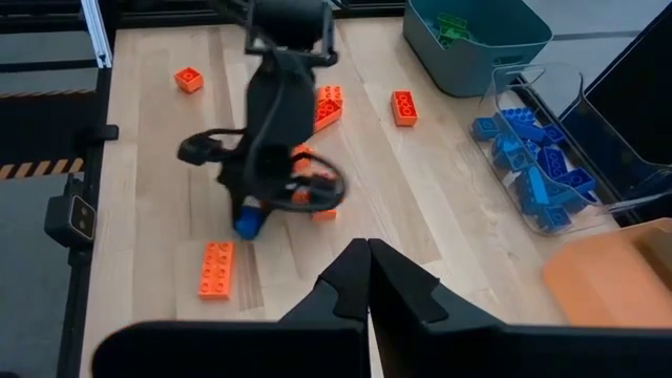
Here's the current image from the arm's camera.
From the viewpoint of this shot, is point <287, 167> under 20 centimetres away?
No
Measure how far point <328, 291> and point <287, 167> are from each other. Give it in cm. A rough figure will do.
27 centimetres
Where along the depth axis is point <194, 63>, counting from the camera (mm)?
600 millimetres
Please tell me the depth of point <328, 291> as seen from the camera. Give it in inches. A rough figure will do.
3 inches
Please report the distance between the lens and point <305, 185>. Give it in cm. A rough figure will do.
38 centimetres
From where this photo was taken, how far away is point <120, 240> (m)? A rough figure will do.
0.41 metres
